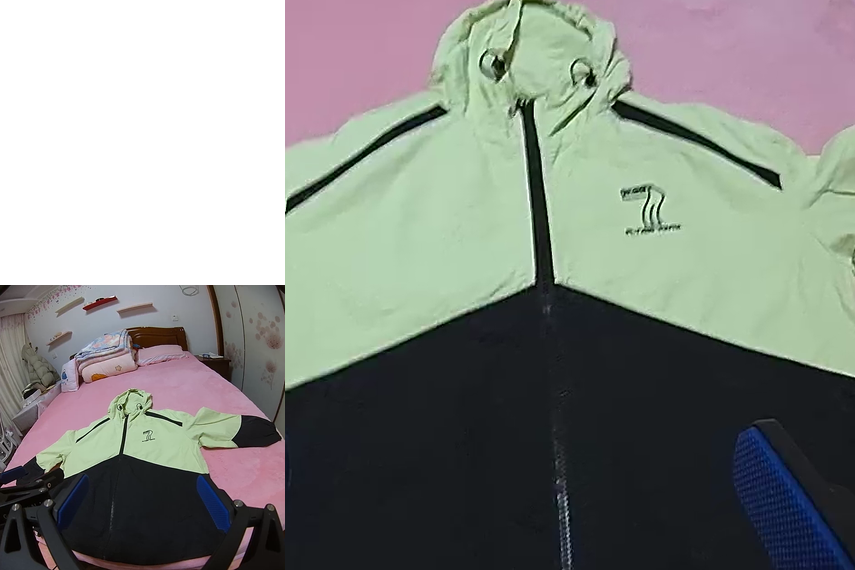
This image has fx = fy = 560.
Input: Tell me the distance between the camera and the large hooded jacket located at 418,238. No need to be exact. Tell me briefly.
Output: Close to 45 cm.
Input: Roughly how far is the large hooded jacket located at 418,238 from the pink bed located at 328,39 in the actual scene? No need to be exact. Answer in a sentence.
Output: My estimate is 48 cm.
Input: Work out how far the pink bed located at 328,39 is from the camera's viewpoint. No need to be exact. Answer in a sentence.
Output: That's 71 cm.
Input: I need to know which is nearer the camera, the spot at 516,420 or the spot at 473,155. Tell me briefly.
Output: Looks like the spot at 516,420.
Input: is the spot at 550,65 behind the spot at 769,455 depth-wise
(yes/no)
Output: Yes
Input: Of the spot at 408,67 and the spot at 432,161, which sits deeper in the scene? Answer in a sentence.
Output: That would be the spot at 408,67.
